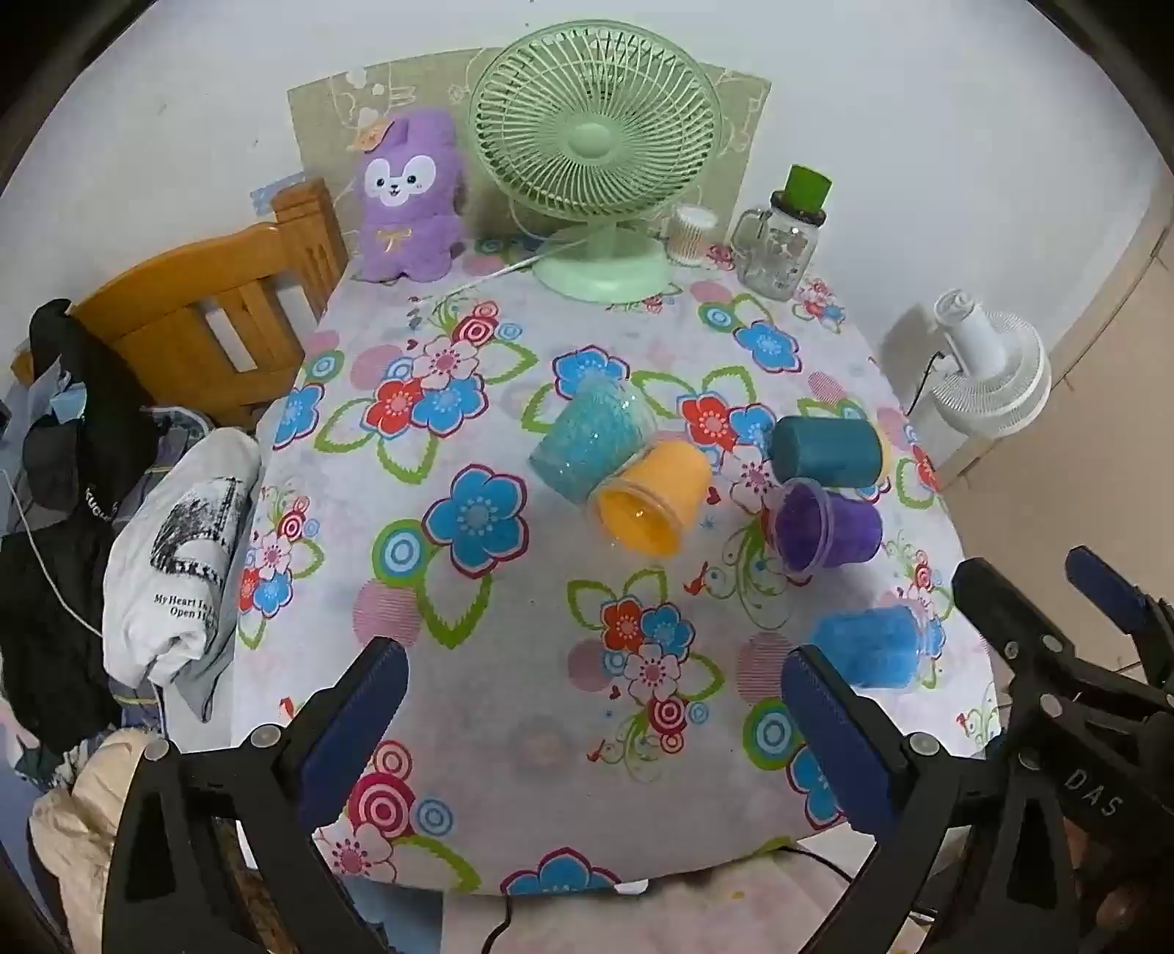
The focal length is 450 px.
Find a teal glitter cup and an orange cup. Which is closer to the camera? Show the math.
Teal glitter cup: pixel (605, 425), depth ≈ 32.1 cm
Orange cup: pixel (650, 501), depth ≈ 29.1 cm
Comparison: 29.1 < 32.1
Closer to the camera: orange cup
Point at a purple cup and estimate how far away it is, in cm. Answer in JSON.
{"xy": [821, 528], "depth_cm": 30.4}
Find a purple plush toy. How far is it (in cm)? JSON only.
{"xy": [409, 166], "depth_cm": 36.9}
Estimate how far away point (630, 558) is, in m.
0.344
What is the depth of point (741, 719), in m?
0.293
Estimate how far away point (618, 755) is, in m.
0.278
